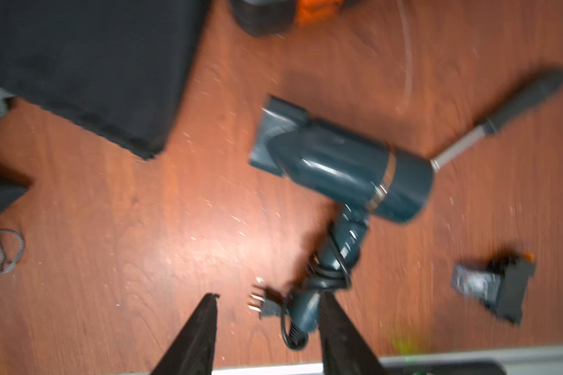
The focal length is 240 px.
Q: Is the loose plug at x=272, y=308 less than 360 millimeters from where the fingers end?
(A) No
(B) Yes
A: (B) Yes
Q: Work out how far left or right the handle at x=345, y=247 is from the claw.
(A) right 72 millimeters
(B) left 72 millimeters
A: (A) right 72 millimeters
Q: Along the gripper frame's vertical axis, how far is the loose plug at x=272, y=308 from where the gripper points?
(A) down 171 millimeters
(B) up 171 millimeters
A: (A) down 171 millimeters
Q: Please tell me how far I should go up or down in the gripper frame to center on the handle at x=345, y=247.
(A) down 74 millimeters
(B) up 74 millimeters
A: (A) down 74 millimeters
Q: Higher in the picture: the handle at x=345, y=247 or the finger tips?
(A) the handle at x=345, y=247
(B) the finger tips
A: (A) the handle at x=345, y=247
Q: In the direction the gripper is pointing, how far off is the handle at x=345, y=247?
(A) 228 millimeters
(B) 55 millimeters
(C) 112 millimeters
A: (C) 112 millimeters
